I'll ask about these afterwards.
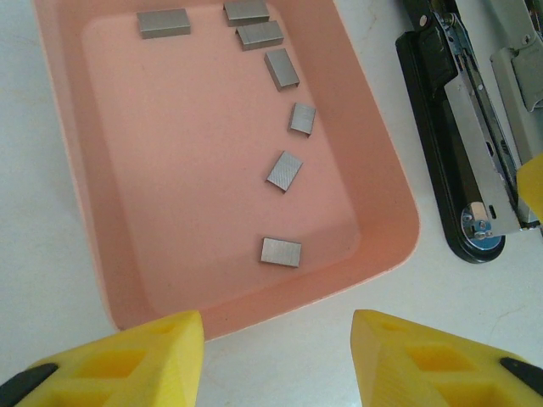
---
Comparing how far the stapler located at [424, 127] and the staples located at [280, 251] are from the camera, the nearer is the staples.
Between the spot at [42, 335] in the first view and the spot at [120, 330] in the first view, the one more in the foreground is the spot at [120, 330] in the first view.
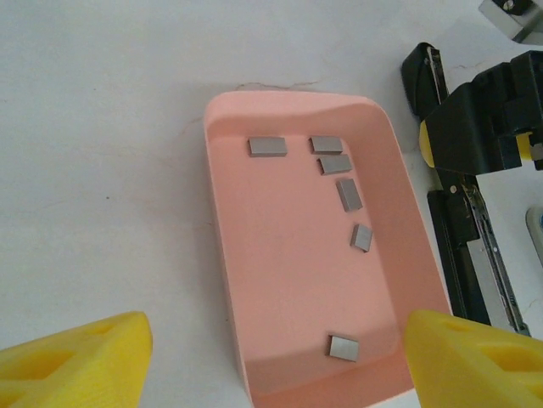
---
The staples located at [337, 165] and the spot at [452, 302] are 5 inches apart.
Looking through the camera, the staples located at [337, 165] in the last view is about 10 inches away.
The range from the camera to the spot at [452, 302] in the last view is 10 inches.
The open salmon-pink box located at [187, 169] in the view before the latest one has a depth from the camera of 7 inches.
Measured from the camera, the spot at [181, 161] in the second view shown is 8 inches away.
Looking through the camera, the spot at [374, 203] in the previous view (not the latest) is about 7 inches away.
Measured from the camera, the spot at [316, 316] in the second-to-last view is 7 inches away.
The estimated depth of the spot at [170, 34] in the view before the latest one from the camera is 7 inches.
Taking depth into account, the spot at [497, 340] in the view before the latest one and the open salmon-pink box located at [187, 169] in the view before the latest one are 8 inches apart.
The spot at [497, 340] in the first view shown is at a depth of 7 inches.
